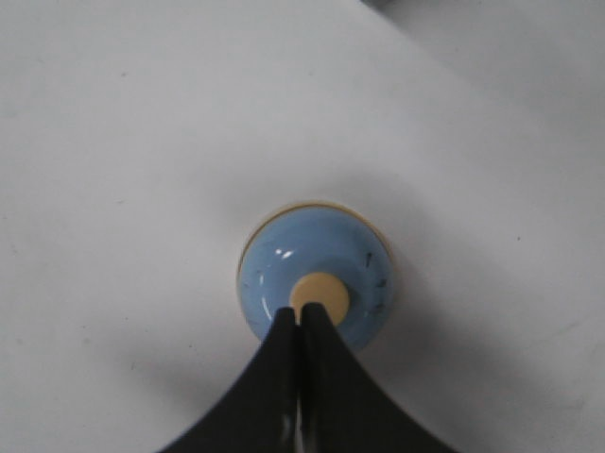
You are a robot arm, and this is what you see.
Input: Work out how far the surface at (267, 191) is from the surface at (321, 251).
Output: 4.6cm.
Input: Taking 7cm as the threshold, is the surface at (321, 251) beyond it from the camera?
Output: Yes.
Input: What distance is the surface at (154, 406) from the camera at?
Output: 19.6cm.
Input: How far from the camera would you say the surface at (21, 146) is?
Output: 19.0cm.
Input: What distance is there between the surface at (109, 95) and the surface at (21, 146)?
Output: 4.1cm.
